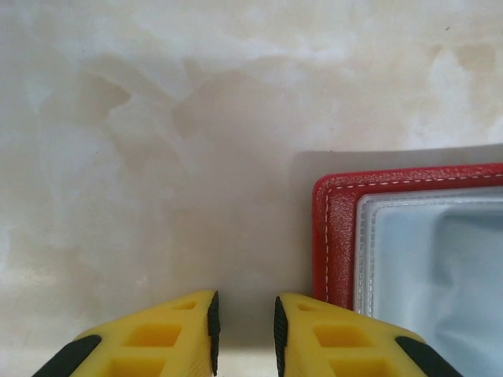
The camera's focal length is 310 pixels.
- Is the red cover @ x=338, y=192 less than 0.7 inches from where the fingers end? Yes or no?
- no
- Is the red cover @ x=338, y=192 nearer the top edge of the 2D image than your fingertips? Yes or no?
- yes
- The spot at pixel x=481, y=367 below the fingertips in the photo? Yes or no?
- yes
